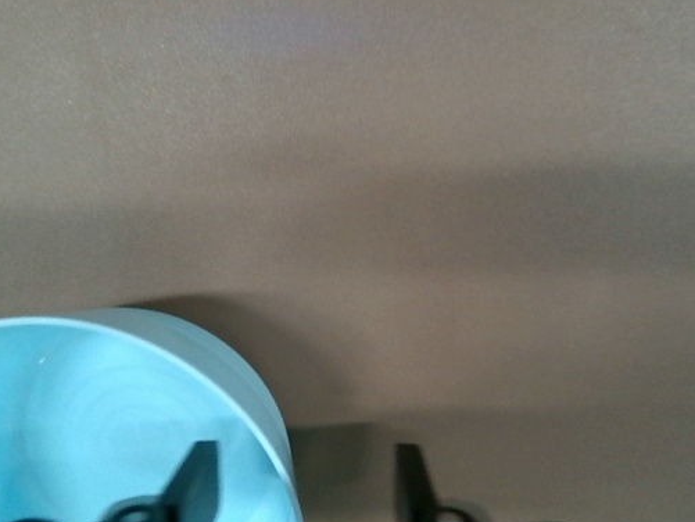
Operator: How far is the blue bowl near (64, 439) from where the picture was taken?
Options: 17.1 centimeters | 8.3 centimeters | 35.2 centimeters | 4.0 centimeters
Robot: 17.1 centimeters
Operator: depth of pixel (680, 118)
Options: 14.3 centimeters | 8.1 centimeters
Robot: 14.3 centimeters
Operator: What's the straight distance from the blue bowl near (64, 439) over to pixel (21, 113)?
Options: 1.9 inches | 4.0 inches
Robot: 4.0 inches
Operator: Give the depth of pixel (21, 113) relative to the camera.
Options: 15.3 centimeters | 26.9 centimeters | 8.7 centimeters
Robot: 15.3 centimeters
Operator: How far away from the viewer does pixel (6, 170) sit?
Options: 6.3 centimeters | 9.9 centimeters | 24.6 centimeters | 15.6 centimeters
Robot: 15.6 centimeters
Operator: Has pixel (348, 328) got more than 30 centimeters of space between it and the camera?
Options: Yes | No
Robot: No
